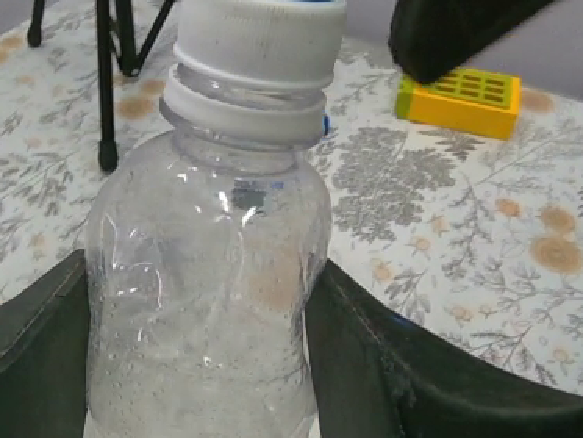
* **more distant of the spot at pixel [565, 43] / the spot at pixel [496, 224]:** The spot at pixel [565, 43]
* **measured distance the spot at pixel [496, 224] to the spot at pixel [518, 240]:** 21 millimetres
* **Distance (the spot at pixel [278, 348], the spot at pixel [565, 43]):** 682 millimetres
* **distance from camera to the spot at pixel [399, 402]:** 77 millimetres
